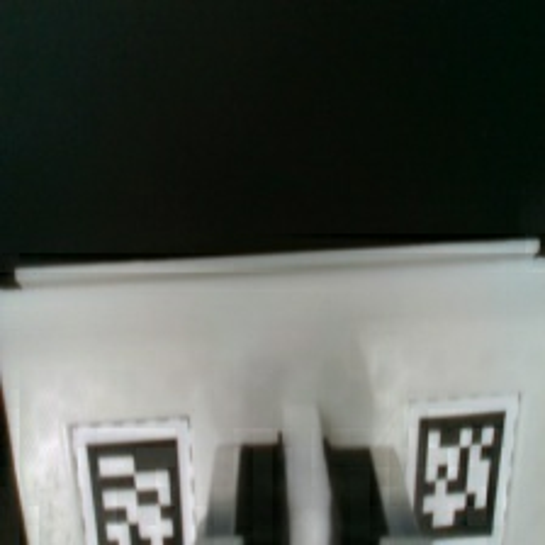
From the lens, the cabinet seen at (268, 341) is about 0.106 m away.
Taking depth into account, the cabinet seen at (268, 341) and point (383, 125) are 0.044 m apart.
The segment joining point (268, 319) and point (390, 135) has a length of 0.041 m.
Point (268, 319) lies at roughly 0.105 m from the camera.
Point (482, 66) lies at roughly 0.089 m from the camera.
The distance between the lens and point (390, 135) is 0.091 m.
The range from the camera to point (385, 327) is 0.107 m.
